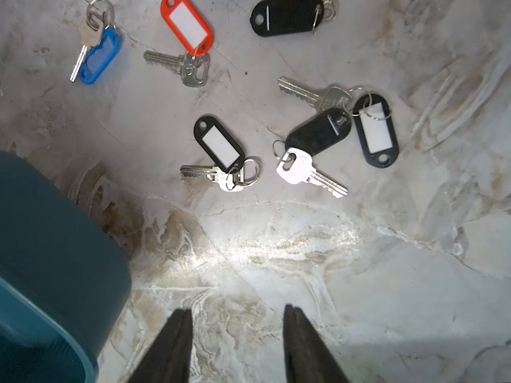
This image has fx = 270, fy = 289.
- the black-tagged key at pixel (286, 15) lateral offset from jaws: right: 1 inch
- the blue-tagged key at pixel (103, 53) lateral offset from jaws: left: 4 inches
- approach-axis distance from the jaw tips to the black-tagged key at pixel (286, 15): 6 inches
- the orange-red tag side relative to gripper (left/right): left
- camera range to the blue-tagged key at pixel (103, 53): 8 inches
